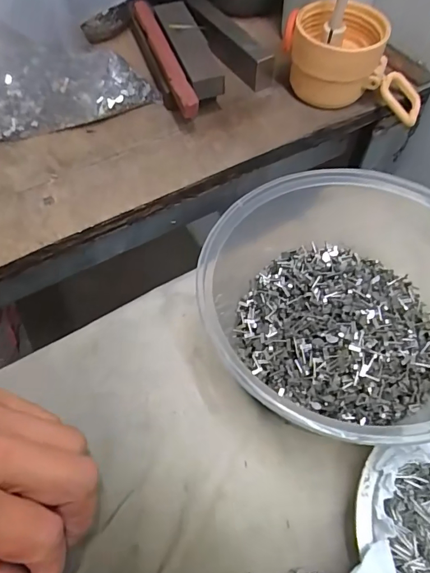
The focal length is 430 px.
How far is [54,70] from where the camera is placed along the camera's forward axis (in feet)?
1.080

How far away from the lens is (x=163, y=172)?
11.69 inches

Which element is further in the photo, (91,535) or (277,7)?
(277,7)

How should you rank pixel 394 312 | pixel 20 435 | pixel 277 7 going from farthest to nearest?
1. pixel 277 7
2. pixel 394 312
3. pixel 20 435

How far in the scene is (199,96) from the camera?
306 mm

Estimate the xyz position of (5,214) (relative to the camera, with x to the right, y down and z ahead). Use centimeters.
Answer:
(-13.5, -4.6, 27.6)

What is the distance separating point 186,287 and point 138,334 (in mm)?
44

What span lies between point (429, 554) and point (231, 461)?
0.321 ft

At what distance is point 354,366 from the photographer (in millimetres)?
214

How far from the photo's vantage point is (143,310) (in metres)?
0.278

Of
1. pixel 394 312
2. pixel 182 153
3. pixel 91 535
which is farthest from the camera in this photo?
pixel 182 153

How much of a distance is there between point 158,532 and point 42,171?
0.236m

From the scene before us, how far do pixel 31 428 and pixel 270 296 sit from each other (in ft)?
0.447

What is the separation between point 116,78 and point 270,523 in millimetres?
308

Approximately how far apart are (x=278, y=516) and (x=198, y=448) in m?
0.050

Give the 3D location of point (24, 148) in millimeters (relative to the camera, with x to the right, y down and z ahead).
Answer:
(-138, -100, 311)

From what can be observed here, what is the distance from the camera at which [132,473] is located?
0.214 m

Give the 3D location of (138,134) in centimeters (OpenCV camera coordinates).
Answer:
(-5.6, -11.2, 31.7)

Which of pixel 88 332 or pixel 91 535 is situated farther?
pixel 88 332

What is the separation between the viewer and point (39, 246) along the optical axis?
26.3 cm

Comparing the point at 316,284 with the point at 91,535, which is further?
the point at 316,284

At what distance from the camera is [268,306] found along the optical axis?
0.788ft

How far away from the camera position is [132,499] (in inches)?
8.19
